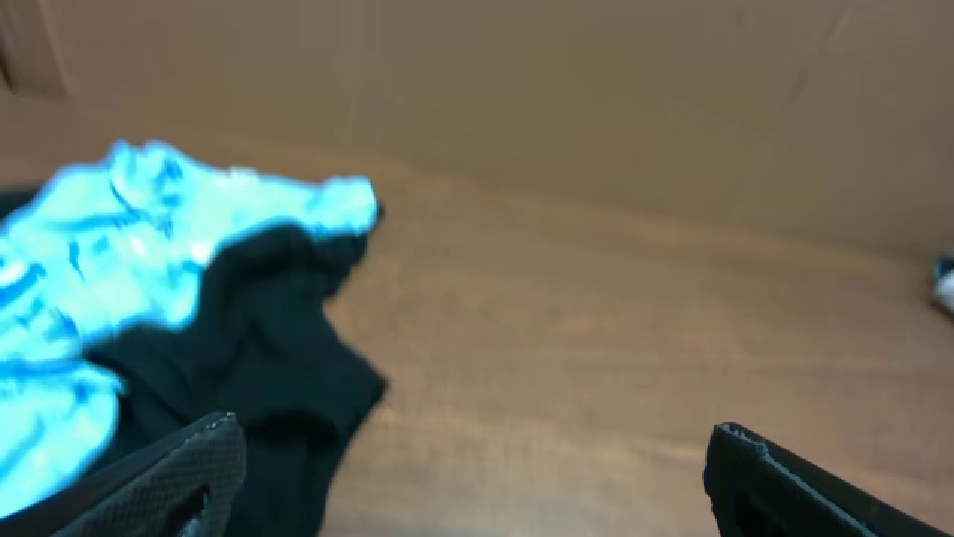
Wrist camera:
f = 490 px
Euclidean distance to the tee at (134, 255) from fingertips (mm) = 304
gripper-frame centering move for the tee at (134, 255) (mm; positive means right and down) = [-218, 54]
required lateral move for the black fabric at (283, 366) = left
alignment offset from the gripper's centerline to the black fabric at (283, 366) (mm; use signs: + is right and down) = [-112, 100]
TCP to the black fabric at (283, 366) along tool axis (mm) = 155
